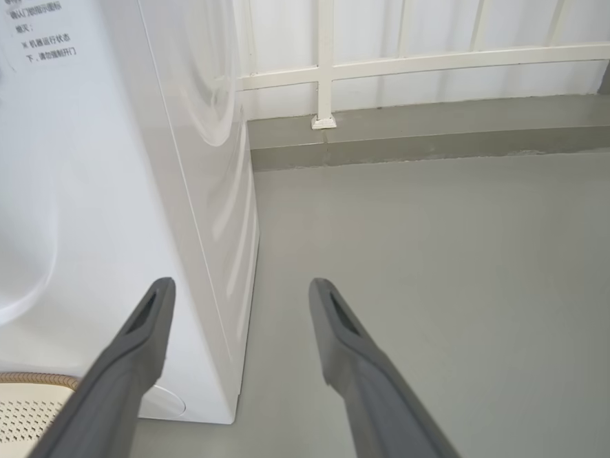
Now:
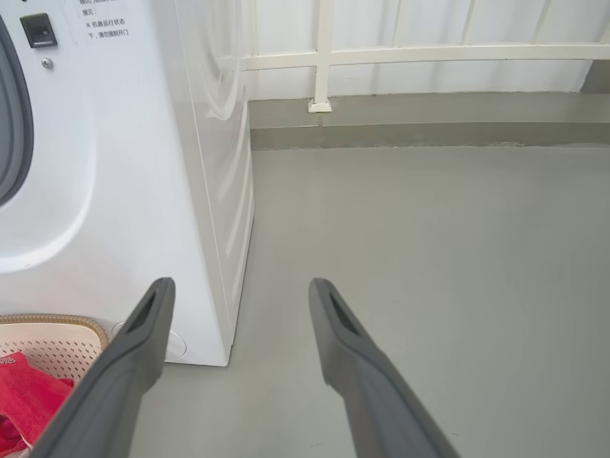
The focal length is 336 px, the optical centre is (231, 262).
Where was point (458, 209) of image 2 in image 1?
[482, 226]
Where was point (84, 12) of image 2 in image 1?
[18, 28]
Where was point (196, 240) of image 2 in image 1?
[186, 293]
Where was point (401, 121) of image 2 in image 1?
[411, 134]
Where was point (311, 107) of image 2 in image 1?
[315, 123]
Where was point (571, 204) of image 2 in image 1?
[606, 215]
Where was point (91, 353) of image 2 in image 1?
hidden
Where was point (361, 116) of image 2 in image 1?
[367, 131]
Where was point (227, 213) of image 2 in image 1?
[226, 250]
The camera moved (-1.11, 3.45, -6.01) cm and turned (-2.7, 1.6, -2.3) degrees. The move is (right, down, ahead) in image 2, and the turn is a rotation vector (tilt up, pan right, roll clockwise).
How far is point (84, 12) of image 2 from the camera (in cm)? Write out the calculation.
Same point in image 1: (18, 28)
Lens distortion: too large to triangulate
Depth by eye ≈ 21.9 cm
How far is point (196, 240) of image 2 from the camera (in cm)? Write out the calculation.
Same point in image 1: (186, 293)
Lens distortion: small
Corrected for the turn = (186, 293) rotated by (2.7, -1.6, 2.3) degrees = (176, 275)
Shift in y = 275 - 240 = 35 px
Pixels from centre = 275 - 262 = 13 px
Depth = (focal length * move down - pixels from centre * move ahead) / shift = (336 * 3.45 - 13 * (-6.01)) / 35 = (1159.2 - (-78.13)) / 35 = 1237.33 / 35 = 35.4 cm
